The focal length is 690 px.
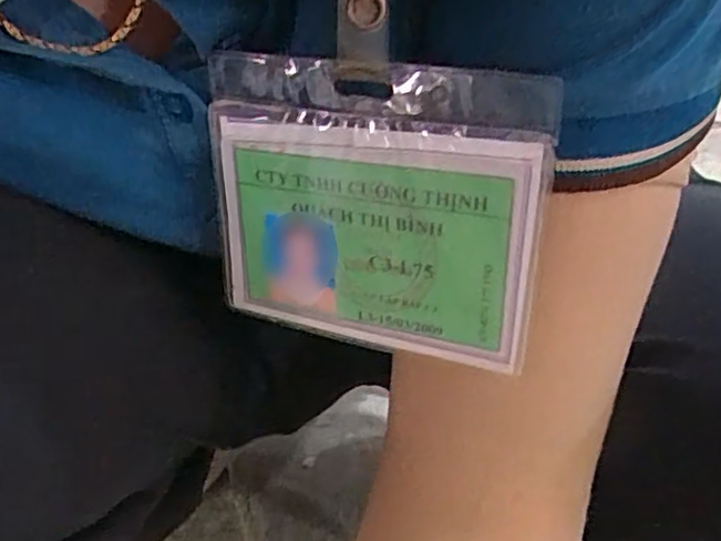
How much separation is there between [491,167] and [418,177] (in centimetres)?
2.0

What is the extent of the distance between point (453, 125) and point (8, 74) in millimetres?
128

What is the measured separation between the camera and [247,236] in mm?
214

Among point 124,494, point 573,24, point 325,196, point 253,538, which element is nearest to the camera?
point 573,24

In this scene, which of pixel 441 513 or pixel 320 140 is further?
pixel 441 513

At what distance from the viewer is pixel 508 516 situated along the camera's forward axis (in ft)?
0.676

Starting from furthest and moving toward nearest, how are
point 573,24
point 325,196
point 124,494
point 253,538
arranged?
point 253,538 → point 124,494 → point 325,196 → point 573,24

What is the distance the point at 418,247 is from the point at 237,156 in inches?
2.40

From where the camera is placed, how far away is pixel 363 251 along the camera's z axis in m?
0.198

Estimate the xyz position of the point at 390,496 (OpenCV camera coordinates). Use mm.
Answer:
(10, 77, 234)

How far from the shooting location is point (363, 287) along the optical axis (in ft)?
0.664

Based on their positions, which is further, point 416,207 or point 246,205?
point 246,205

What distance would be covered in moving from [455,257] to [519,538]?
0.087 meters

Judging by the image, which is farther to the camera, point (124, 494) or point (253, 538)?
point (253, 538)

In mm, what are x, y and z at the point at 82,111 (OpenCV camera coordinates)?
(-84, -48, 207)

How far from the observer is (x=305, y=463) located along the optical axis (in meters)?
0.583

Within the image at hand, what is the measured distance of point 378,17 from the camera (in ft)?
0.559

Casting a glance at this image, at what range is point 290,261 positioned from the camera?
210mm

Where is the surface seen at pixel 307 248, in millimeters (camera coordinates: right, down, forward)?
(-16, -6, 206)

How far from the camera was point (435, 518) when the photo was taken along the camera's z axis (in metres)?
0.212

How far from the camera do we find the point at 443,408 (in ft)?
0.713

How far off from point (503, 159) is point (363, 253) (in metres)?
0.050

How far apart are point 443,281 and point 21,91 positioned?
13.4cm
